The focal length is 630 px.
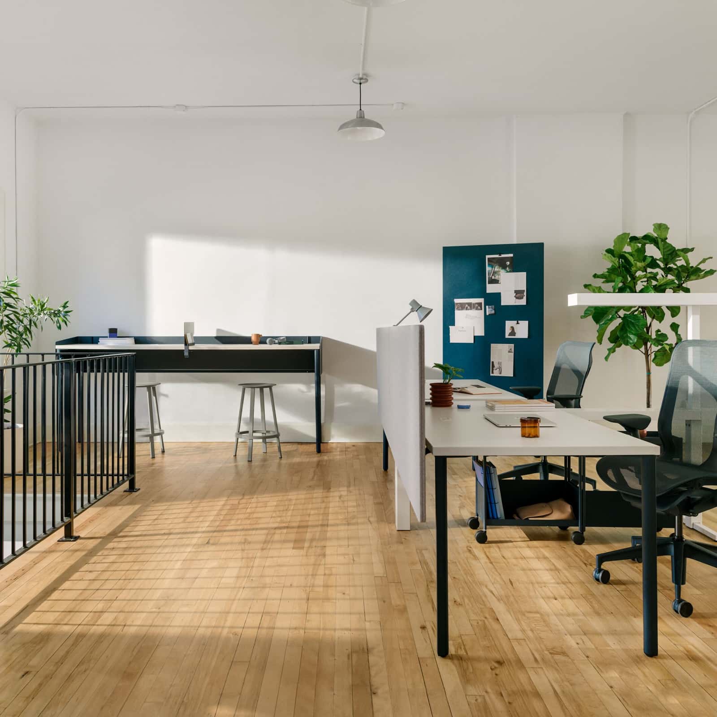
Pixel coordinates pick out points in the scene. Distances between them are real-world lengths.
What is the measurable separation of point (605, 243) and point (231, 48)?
365 cm

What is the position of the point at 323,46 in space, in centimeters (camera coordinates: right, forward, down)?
(-24, 434, -217)

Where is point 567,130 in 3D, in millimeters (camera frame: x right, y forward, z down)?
(1924, 5758, -2097)

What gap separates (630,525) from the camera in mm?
3031

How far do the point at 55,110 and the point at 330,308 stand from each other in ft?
9.99

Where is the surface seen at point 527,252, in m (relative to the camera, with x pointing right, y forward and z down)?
(1.49, 5.52, -0.93)

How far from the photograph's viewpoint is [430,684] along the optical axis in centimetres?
187

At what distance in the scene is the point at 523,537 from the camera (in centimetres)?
320

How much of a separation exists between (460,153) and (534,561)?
165 inches

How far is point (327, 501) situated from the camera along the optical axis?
12.8 feet

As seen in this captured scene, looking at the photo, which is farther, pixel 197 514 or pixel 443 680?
pixel 197 514

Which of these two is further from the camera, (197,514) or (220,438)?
(220,438)

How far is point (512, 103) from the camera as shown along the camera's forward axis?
5.48 m

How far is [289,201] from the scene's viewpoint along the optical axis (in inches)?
233

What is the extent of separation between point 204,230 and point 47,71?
1.78m

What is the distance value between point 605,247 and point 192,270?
12.7 feet

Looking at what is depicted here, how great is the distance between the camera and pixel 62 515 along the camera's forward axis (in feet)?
10.2

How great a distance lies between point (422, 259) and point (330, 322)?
1.07 metres

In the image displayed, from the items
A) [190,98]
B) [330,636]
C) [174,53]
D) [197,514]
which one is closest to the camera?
[330,636]

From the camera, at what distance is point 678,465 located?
2.63m

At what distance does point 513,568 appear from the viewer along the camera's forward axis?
2.79 metres

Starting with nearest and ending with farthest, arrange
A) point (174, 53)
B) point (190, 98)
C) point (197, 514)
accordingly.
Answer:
1. point (197, 514)
2. point (174, 53)
3. point (190, 98)
